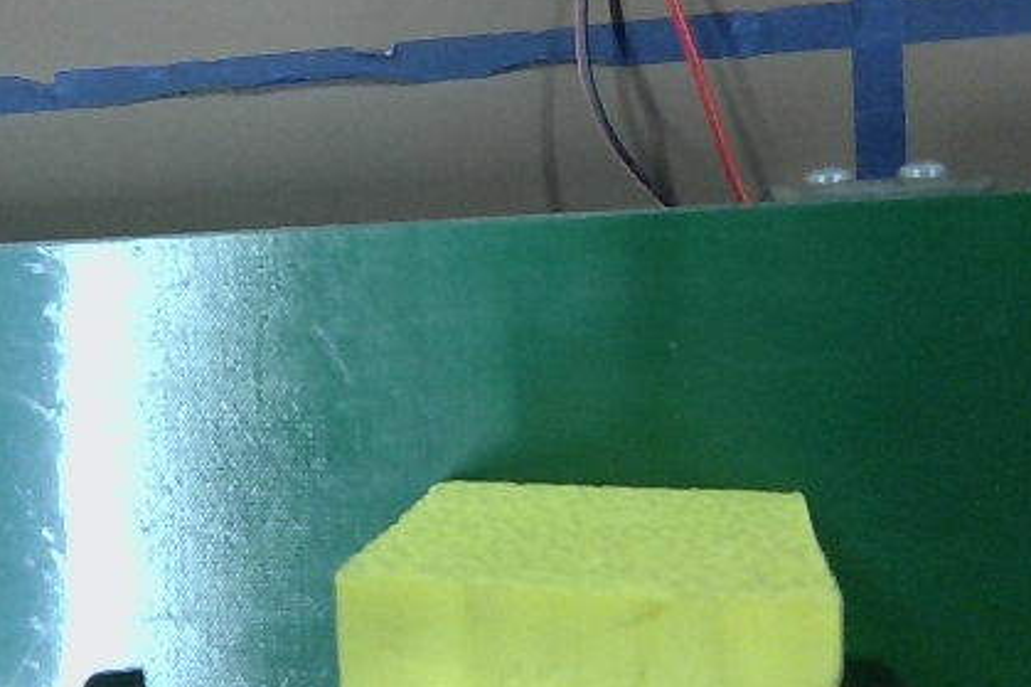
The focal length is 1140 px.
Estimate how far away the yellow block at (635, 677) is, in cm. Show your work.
Physical size ≈ 6.0 cm
Edges: (343, 677), (840, 677)
Size in the image = 840 - 343 = 497 px
Depth = focal length · physical size / size in the image = 1140 · 6.0 / 497 = 13.8 cm
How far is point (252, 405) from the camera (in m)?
0.206
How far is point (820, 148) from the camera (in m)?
0.244
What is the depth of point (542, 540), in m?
0.159
